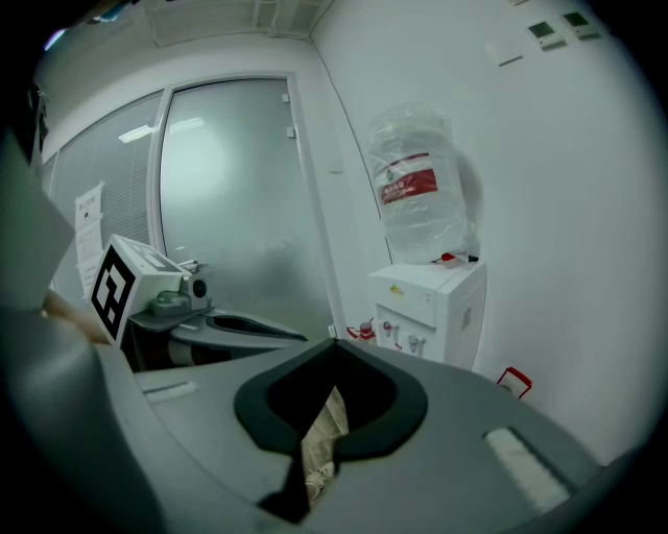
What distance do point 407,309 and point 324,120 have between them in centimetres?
123.0

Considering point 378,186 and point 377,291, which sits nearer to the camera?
point 378,186

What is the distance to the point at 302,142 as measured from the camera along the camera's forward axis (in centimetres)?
83.6

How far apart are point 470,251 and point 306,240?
0.810m

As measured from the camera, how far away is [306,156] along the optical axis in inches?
33.64

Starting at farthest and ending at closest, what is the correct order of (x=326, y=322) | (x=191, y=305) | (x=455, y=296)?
(x=326, y=322) → (x=455, y=296) → (x=191, y=305)

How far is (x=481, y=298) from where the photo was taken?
1.242ft

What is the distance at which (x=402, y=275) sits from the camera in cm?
41.8

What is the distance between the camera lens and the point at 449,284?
308 millimetres

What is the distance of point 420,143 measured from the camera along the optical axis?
11.51 inches

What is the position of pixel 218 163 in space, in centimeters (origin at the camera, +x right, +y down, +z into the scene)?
(-68.4, -58.6, 69.2)

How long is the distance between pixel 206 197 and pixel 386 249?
102.8 centimetres

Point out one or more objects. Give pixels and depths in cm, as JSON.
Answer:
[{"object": "dispenser", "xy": [434, 308], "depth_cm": 31.3}]

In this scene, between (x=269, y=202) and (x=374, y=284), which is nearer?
(x=374, y=284)

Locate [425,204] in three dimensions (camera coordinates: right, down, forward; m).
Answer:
(0.209, -0.140, 0.332)

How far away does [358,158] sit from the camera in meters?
0.773

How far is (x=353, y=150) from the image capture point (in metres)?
0.790

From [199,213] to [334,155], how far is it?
878 millimetres
